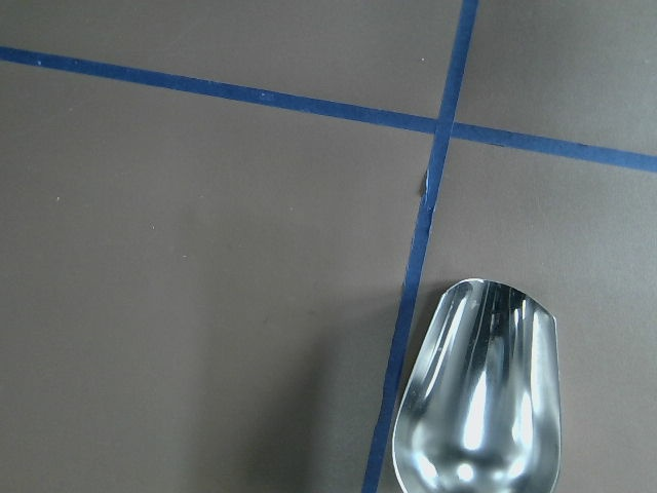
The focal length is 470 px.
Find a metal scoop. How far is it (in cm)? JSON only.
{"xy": [477, 426], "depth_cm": 29.2}
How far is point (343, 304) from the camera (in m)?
0.32
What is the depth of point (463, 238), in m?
0.31
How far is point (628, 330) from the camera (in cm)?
30.5
